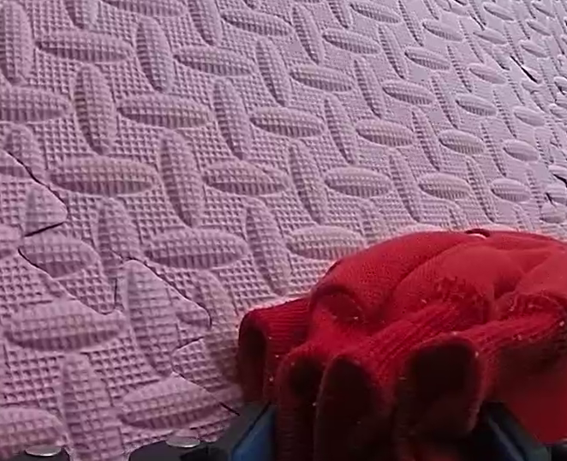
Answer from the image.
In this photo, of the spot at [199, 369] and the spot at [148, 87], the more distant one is the spot at [148, 87].
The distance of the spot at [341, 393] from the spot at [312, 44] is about 198 mm.
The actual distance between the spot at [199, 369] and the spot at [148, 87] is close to 102 mm.
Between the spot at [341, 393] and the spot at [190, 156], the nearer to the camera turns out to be the spot at [341, 393].
